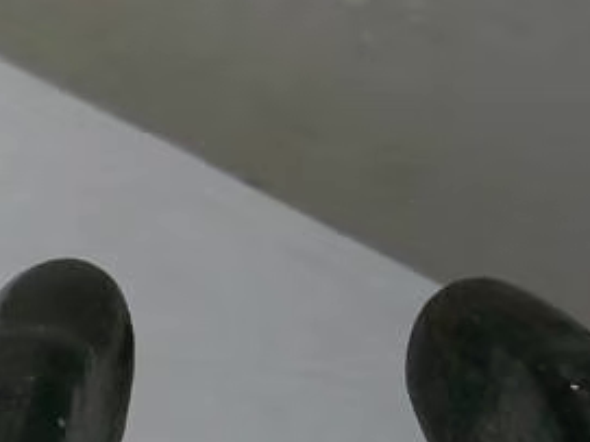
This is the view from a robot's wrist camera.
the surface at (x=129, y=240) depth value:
35 cm
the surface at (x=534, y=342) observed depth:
8 cm
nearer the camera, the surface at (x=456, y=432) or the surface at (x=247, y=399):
The surface at (x=456, y=432)
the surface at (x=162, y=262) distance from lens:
34 cm
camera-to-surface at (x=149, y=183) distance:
41 cm
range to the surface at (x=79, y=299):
9 cm
